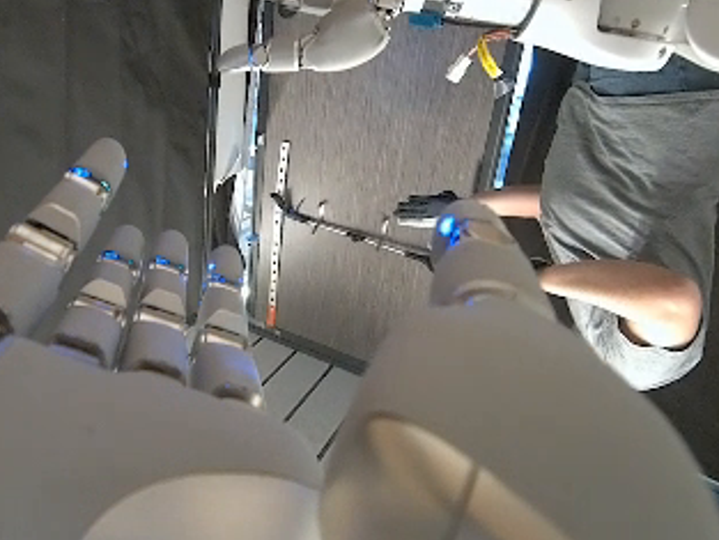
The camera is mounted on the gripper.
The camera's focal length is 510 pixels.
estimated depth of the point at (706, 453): 1.87 m
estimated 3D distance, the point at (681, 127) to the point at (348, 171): 0.95 m
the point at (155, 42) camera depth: 0.83 m
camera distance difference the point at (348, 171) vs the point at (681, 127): 0.66 m
